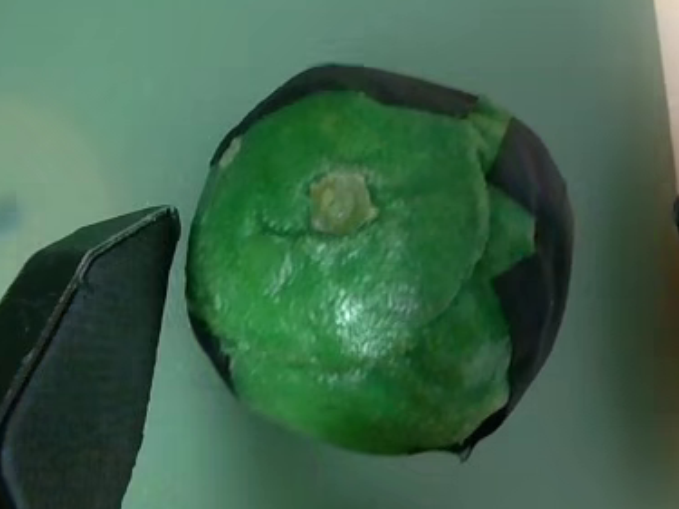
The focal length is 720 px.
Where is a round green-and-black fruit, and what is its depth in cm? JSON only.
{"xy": [382, 249], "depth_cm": 9.1}
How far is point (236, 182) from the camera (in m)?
0.097
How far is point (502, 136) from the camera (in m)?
0.101
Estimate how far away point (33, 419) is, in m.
0.062
